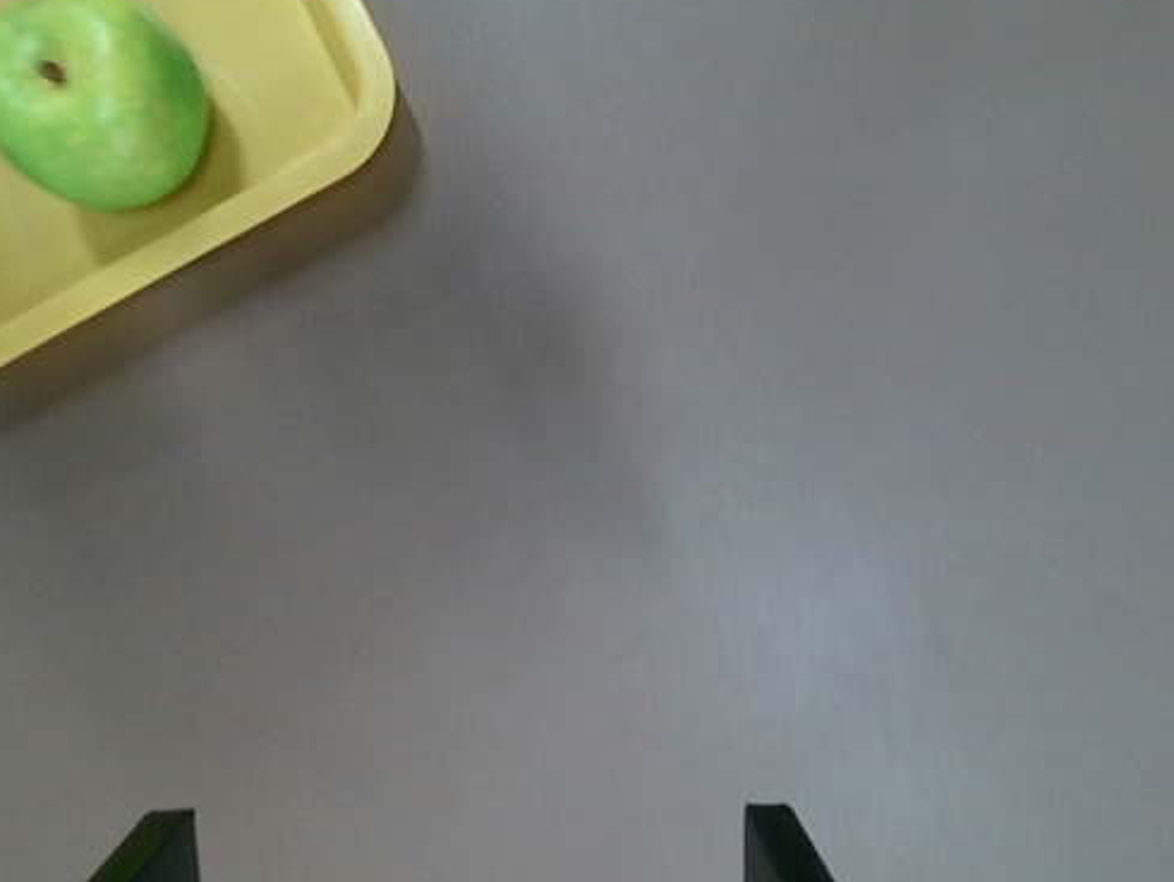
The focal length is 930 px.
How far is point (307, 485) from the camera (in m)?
0.408
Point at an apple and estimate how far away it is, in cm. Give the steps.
Location: (89, 92)
Edge pixels: (20, 170), (162, 27)
Apparent span = sqrt((162 - 20)^2 + (170 - 27)^2) = 202 px
Physical span: about 7.4 cm
Depth = focal length * physical span / apparent span = 930 * 7.4 / 202 = 34.1 cm
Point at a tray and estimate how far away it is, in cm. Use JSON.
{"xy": [144, 281], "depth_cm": 37.5}
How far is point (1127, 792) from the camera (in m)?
0.384
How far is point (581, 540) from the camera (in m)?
0.398
